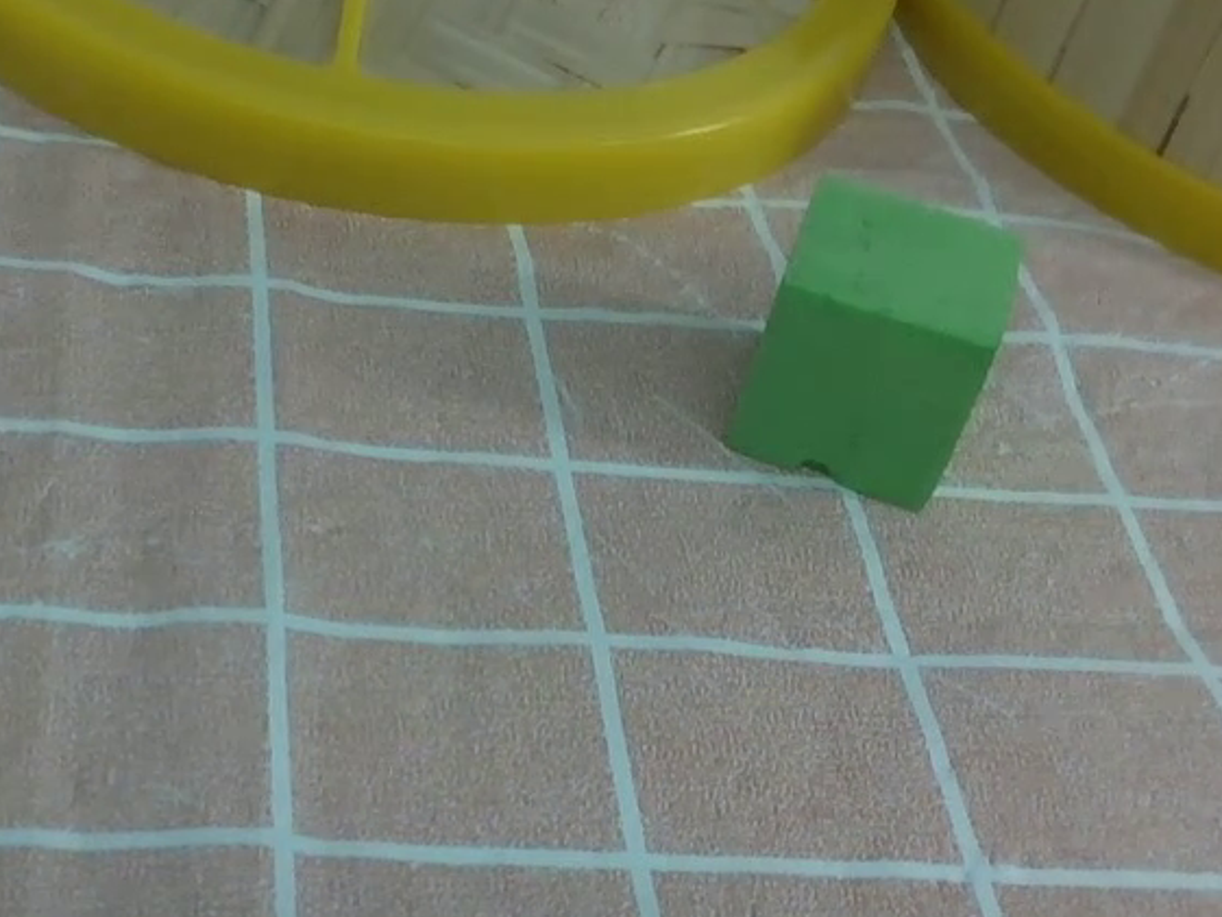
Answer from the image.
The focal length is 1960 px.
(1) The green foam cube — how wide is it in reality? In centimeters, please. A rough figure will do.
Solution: 3 cm.
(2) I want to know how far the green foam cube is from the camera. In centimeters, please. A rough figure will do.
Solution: 29 cm.
